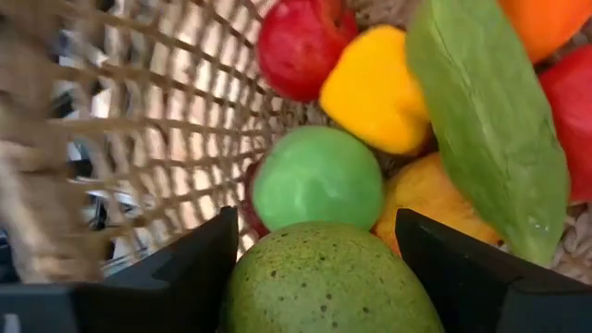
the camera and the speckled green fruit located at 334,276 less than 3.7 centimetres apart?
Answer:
no
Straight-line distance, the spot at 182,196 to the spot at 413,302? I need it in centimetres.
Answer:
18.2 centimetres
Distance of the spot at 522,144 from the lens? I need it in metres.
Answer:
0.122 metres
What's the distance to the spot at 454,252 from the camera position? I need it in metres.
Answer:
0.074 metres
